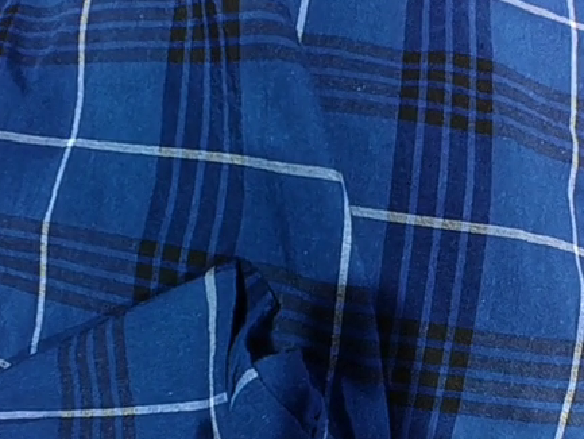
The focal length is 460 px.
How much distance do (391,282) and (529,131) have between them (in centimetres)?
8.4

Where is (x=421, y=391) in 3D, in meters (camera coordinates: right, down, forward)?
(0.049, 0.064, 0.160)

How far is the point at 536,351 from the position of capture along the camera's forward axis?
15.3cm

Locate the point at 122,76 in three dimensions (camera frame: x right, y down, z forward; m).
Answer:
(-0.069, -0.060, 0.175)

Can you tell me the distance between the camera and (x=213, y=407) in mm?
143

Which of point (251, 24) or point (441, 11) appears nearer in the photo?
point (251, 24)

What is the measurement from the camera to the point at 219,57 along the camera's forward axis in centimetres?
16.5

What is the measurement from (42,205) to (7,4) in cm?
10.8

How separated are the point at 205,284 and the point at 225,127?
0.059 m

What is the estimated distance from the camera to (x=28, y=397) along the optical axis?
6.05 inches

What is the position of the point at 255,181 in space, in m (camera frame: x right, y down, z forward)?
(-0.013, -0.014, 0.166)

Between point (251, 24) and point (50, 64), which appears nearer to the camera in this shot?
point (251, 24)

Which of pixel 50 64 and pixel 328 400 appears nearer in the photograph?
pixel 328 400

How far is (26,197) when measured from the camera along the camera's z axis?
0.587 feet

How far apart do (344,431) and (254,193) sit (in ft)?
0.306

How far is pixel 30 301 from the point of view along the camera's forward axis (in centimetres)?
17.5

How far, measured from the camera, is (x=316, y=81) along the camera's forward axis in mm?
177

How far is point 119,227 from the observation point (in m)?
0.175

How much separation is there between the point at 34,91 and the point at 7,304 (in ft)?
0.319

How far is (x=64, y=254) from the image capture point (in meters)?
0.176
